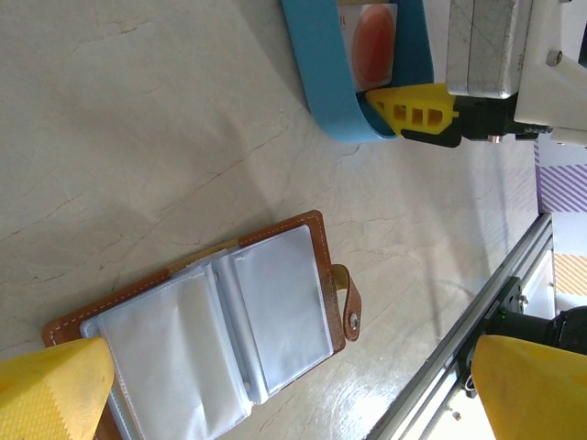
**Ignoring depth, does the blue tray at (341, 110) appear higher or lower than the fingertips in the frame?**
The blue tray at (341, 110) is higher in the frame.

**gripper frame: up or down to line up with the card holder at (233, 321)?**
Move down.

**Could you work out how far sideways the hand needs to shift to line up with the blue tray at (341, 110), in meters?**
Around 0.032 meters right.

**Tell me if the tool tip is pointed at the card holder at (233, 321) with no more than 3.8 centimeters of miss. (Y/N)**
N.

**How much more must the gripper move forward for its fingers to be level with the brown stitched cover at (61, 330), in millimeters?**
Roughly 46 millimeters.

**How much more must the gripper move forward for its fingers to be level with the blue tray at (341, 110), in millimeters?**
Estimated 160 millimeters.

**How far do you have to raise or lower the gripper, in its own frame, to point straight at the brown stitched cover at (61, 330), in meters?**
The gripper should go 0.034 meters down.

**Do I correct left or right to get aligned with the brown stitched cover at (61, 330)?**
Confirmed: left.

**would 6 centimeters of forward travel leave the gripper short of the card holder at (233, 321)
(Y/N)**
Y.

